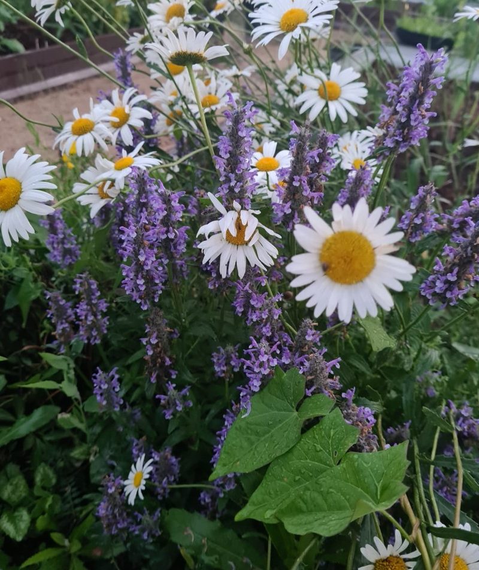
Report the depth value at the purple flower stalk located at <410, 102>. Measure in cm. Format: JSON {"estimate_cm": 37.3}
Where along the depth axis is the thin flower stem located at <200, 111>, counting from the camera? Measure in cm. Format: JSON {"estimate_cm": 36.9}
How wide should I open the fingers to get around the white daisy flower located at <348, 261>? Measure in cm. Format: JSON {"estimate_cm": 4.9}
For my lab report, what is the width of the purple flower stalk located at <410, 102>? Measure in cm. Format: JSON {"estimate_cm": 2.7}
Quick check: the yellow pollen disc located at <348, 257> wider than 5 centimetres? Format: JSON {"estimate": false}
